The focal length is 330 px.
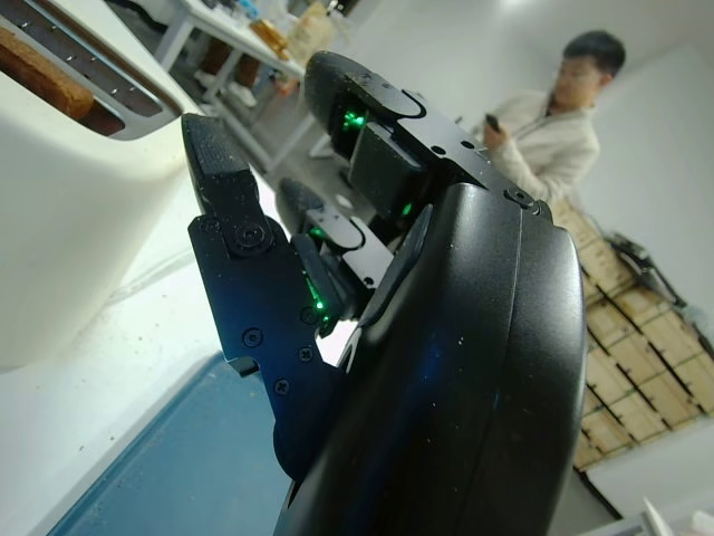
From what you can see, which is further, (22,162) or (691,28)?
(691,28)

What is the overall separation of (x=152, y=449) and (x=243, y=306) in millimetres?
205

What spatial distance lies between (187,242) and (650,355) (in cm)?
333.0

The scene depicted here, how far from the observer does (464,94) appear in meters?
2.937

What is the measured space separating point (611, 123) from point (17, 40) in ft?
11.275

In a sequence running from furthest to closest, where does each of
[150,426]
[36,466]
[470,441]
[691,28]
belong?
1. [691,28]
2. [150,426]
3. [36,466]
4. [470,441]

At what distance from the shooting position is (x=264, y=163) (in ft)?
9.138

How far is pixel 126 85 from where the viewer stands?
18.1 centimetres

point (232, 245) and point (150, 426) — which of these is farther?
point (150, 426)

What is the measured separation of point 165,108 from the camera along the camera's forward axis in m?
0.187

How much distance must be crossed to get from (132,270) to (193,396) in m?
0.122

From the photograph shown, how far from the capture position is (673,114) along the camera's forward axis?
95.36 inches

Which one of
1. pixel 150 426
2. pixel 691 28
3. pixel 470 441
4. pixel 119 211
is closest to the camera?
pixel 470 441

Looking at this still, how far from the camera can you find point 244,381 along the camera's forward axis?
0.958ft

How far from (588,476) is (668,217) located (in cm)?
213.8

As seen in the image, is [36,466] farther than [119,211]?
Yes

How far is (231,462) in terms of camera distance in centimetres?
24.2

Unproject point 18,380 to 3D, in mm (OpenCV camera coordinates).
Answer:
(-189, 68, 189)

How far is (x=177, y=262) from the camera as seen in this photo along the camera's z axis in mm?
329

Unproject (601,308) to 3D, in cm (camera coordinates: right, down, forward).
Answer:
(199.3, 36.0, 258.1)

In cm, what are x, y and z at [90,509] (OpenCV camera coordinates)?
(-13.6, 13.3, 17.4)

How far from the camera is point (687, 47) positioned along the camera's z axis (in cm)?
232.9

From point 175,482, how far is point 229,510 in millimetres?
41
